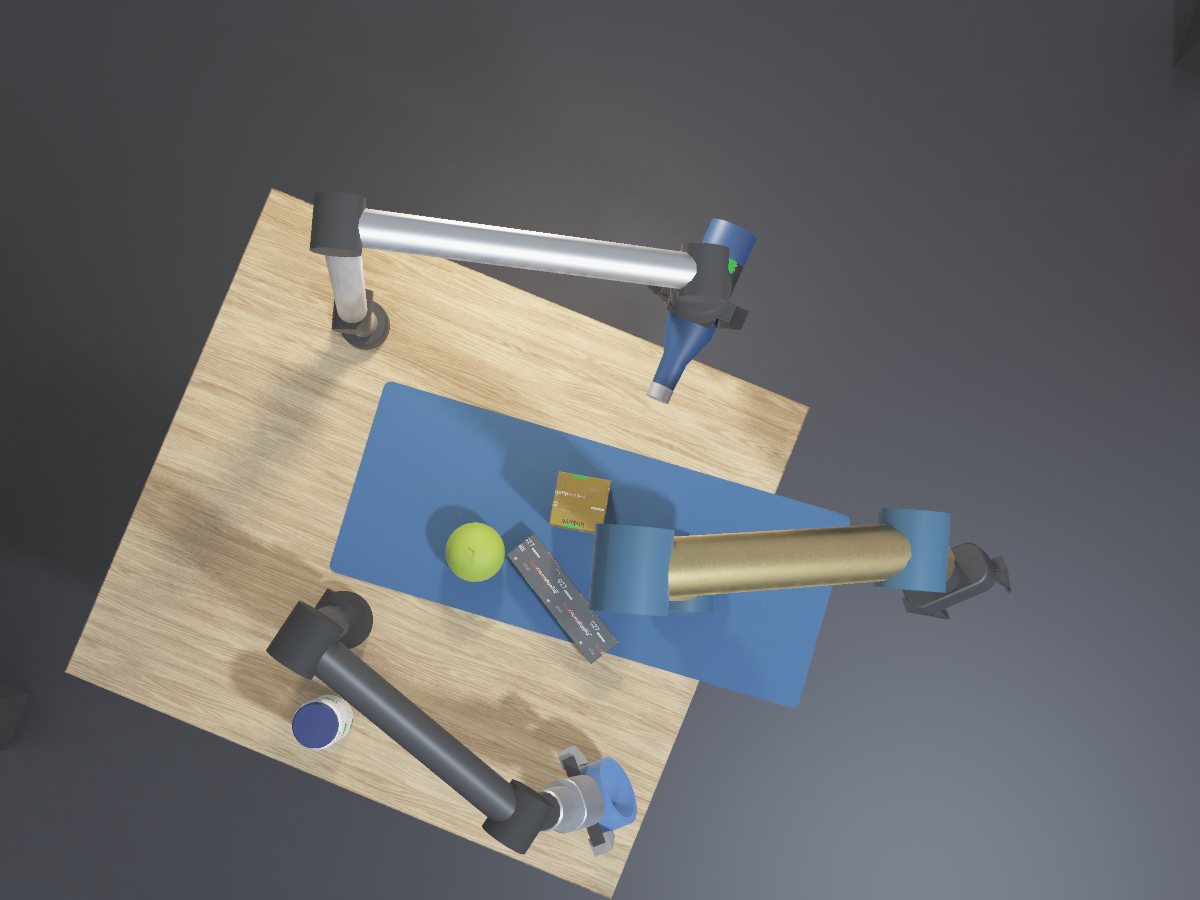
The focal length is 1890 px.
(1) I need to know: is the box at <579, 502> over 2 m from the camera?
Solution: yes
(2) Looking at this photo, is the spot at <291, 626> or the jar at <322, 721> farther from where the picture was taken? Answer in a sentence.
Solution: Looking at the spot at <291, 626> and the jar at <322, 721>, the one further back is the jar at <322, 721>.
(3) Which one's nearer, the spot at <525, 169> or the spot at <463, 531>? Answer in a sentence.
Solution: Of the spot at <525, 169> and the spot at <463, 531>, the shallower in depth is the spot at <463, 531>.
(4) Would you say the spot at <322, 727> or the spot at <923, 551> is farther from the camera? Answer in a sentence.
Solution: Of the pair the spot at <322, 727> and the spot at <923, 551>, the one farther out is the spot at <322, 727>.
